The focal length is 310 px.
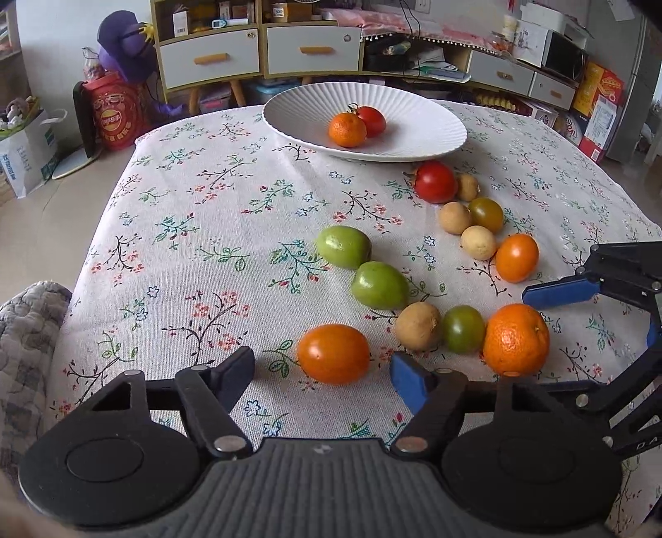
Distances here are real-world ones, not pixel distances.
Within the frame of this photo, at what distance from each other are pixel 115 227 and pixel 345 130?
9.14 inches

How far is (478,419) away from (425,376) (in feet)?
0.252

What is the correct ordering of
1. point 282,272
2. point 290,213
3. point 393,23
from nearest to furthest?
point 282,272 → point 290,213 → point 393,23

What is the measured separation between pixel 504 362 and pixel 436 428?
0.339ft

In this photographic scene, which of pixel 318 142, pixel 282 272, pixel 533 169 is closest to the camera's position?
pixel 282 272

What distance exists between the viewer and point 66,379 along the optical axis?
140 mm

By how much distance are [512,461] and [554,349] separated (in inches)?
6.70

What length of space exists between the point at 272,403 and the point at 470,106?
0.568 m

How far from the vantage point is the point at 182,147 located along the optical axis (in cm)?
31.4

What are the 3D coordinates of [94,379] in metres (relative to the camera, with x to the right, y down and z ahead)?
(-0.140, 0.059, 0.144)

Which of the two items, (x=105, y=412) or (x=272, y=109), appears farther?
(x=272, y=109)

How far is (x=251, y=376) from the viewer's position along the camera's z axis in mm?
147

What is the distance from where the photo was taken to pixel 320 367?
140 millimetres

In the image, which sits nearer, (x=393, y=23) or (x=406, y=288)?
(x=406, y=288)

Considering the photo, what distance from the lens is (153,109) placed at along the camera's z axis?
102.6 centimetres

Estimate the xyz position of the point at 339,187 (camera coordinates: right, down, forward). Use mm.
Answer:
(16, -84, 261)

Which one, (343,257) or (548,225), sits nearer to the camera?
(343,257)

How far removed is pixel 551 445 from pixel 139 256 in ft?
0.839

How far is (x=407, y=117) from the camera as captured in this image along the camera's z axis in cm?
31.9

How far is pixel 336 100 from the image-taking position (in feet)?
1.092

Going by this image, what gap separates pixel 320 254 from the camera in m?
0.199

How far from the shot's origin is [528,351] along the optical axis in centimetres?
13.2

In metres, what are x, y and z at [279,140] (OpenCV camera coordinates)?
(-0.047, -0.157, 0.313)
